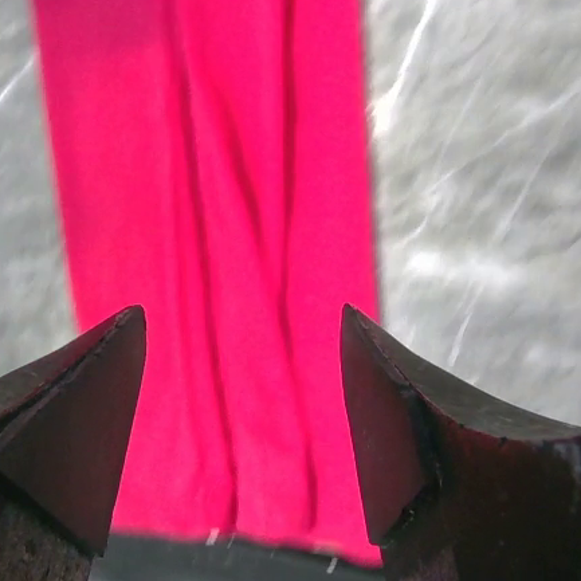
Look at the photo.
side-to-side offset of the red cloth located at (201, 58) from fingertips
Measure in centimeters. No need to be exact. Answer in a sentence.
Compared with the fingertips, the red cloth located at (201, 58) sits off to the side by 3 cm left.
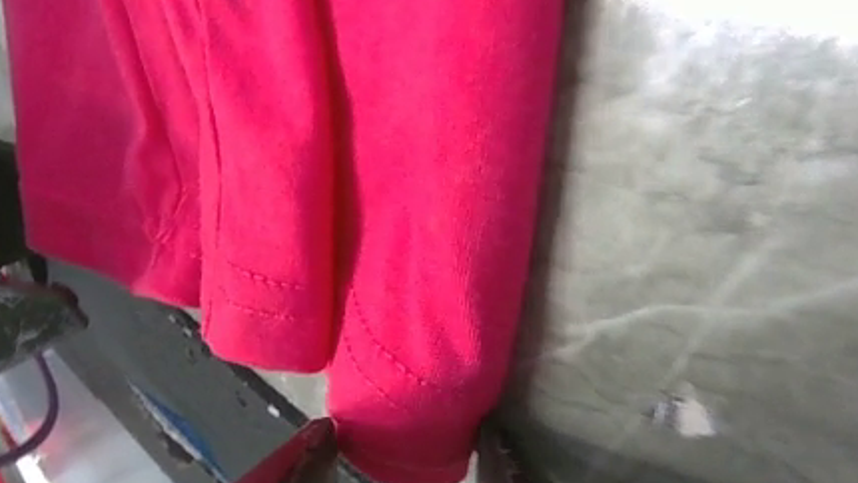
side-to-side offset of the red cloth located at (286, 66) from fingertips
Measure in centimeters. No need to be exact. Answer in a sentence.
Compared with the fingertips, the red cloth located at (286, 66) sits off to the side by 2 cm left.
